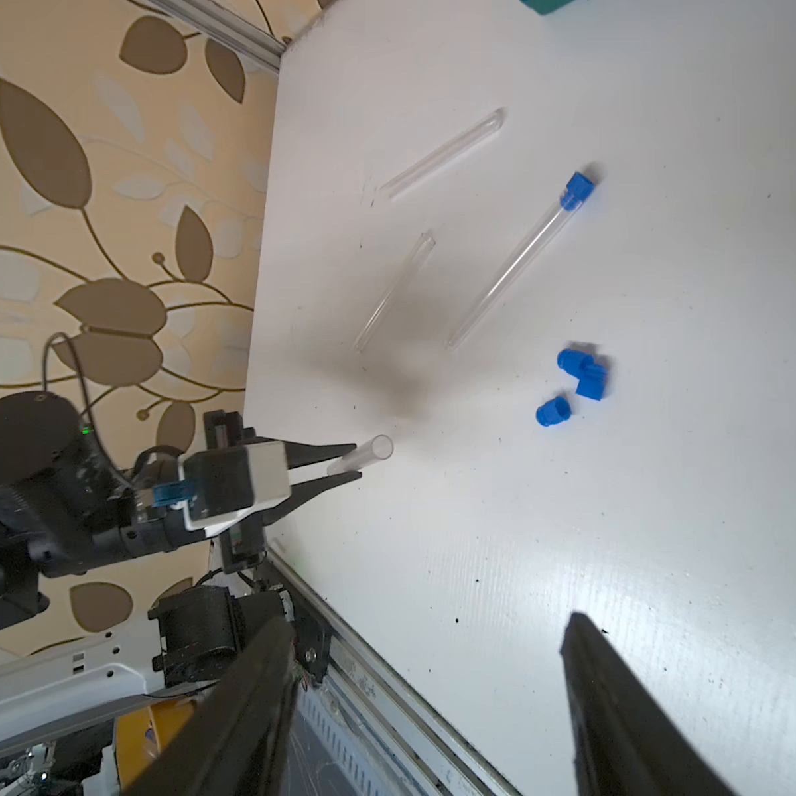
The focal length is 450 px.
Q1. If a perception system reported the blue stopper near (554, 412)'s side relative to the gripper in the camera view with left and right swapped by a bug, which side would it report, left or right?
A1. left

Q2. Suppose a straight sweep across the picture passes the bare tube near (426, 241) and then the blue stopper. Does it end on the left or right side?
A2. right

